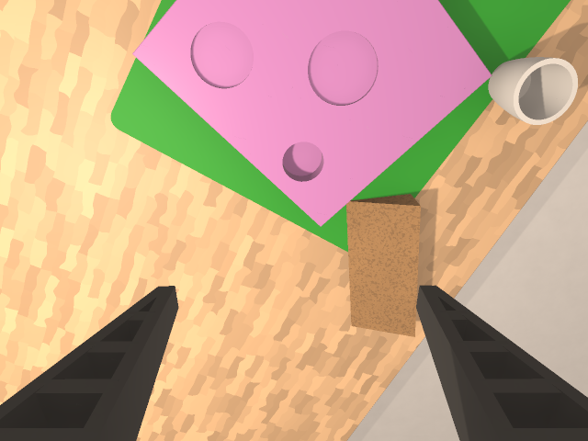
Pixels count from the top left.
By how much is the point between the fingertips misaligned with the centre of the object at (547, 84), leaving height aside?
approximately 0.200 meters
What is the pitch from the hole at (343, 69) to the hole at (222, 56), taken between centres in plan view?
approximately 0.090 meters
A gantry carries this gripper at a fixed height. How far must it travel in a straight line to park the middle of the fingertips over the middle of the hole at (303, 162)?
approximately 0.049 meters
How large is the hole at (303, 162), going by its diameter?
approximately 0.034 meters
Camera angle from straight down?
approximately 26°
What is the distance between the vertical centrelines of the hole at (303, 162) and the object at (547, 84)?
approximately 0.185 meters
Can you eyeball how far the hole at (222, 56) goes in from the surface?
approximately 0.003 meters
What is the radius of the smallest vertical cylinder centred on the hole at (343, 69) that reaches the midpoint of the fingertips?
approximately 0.060 meters
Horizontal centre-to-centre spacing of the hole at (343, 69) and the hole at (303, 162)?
approximately 0.078 meters
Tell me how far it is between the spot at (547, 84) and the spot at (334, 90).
approximately 0.169 meters
